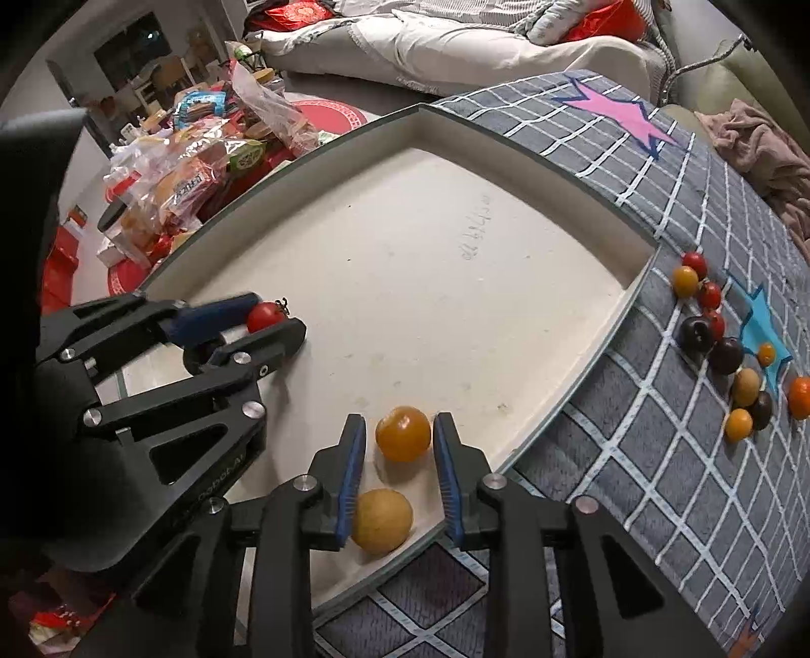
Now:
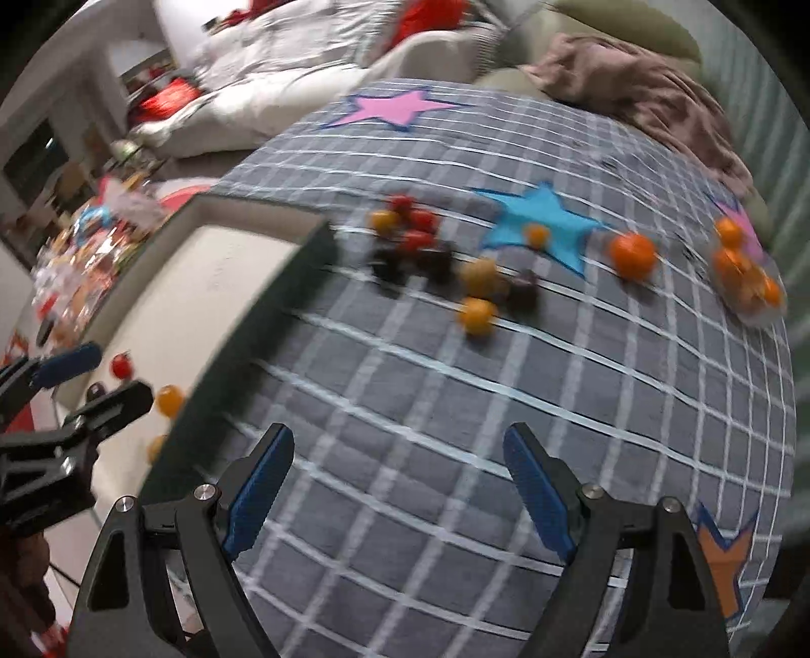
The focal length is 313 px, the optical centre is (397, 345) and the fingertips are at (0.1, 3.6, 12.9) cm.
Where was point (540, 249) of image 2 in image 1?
[764, 366]
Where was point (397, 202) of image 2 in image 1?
[695, 262]
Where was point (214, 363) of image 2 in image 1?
[559, 410]
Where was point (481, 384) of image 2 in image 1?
[723, 487]
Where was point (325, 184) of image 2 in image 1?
[601, 183]
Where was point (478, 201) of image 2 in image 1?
[737, 291]
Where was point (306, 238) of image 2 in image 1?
[640, 270]
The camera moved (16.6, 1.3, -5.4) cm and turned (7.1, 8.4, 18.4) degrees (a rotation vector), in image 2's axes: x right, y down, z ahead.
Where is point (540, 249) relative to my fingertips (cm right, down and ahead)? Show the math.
Match in image 1: (764, 366)
Lens distortion: too large to triangulate
Estimated depth ≈ 21.2 cm
Right of the camera ≈ 11.0 cm
Down from the camera ≈ -7.4 cm
From the fingertips = (right, down, depth) - fingertips = (11.0, -7.4, 21.2) - (0.1, 3.6, 12.9) = (10.9, -11.0, 8.3) cm
Between the fingers? no
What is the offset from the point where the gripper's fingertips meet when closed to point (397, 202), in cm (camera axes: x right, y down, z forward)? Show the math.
Match in image 1: (695, 262)
Lens distortion: too large to triangulate
Estimated depth ≈ 22.8 cm
Right of the camera ≈ 0.0 cm
Down from the camera ≈ -11.3 cm
From the fingertips = (right, down, depth) - fingertips = (0.0, -11.3, 22.8) - (0.1, 3.6, 12.9) = (-0.1, -14.9, 9.9) cm
Between the fingers? no
